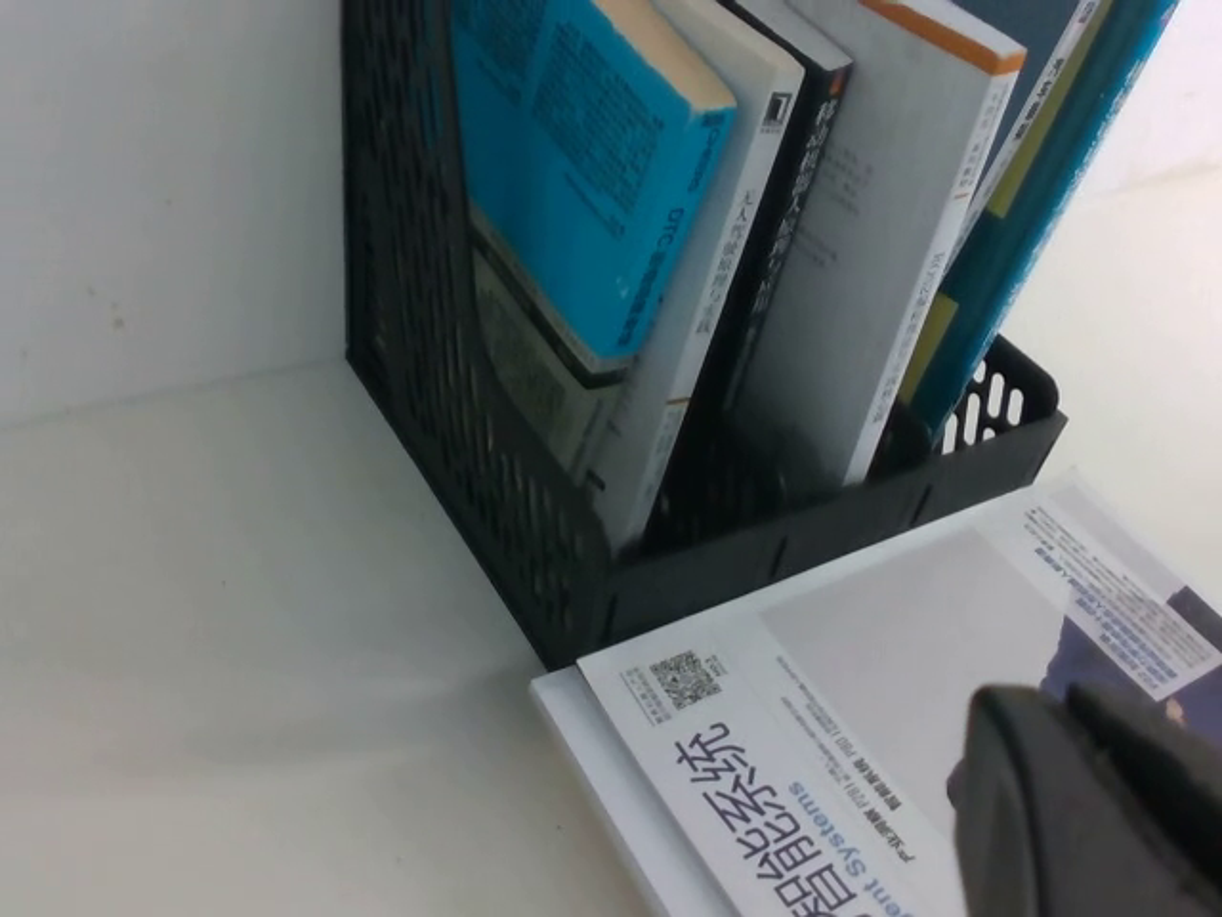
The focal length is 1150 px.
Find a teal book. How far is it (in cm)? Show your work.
Position in the image: (982, 285)
Edge pixels: (1000, 185), (1058, 217)
Span in the image = √((1058 − 1000)² + (217 − 185)²) = 66 px
Physical span ≈ 2.9 cm
Distance = focal length × physical span / span in the image = 1150 × 2.9 / 66 = 50.5 cm
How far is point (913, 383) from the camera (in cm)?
58.2
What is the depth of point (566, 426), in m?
0.49
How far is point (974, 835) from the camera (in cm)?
10.9
